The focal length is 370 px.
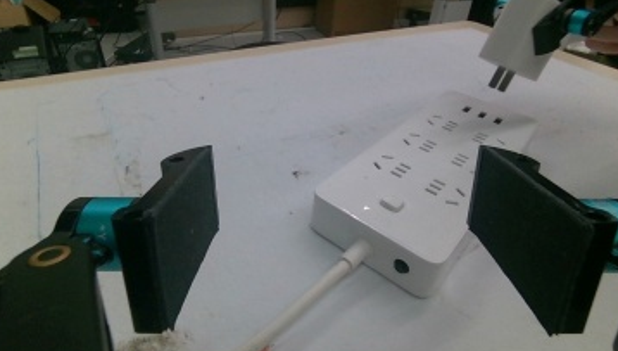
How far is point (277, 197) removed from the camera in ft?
0.870

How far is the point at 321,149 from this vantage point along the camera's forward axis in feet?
1.043

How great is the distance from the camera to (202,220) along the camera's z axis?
96 mm

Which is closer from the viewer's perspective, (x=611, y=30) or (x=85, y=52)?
(x=611, y=30)

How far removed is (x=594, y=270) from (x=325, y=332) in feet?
0.462

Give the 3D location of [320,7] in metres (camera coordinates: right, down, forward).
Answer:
(0.083, -1.236, 2.716)

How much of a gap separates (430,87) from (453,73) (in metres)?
0.063

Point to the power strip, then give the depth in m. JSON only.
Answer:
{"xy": [423, 187], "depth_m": 0.236}

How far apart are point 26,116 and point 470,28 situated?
0.669 meters

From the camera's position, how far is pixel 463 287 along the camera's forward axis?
214mm

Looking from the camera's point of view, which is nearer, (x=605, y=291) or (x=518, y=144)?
(x=605, y=291)

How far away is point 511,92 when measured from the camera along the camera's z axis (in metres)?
0.441

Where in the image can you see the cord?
(308,303)

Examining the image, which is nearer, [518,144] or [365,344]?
[365,344]

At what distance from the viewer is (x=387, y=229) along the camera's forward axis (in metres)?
0.204

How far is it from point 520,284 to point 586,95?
48.1cm

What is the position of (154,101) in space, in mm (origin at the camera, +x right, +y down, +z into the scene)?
(-152, -73, 366)

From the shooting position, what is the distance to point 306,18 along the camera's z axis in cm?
282.0

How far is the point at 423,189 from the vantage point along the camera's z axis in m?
0.235
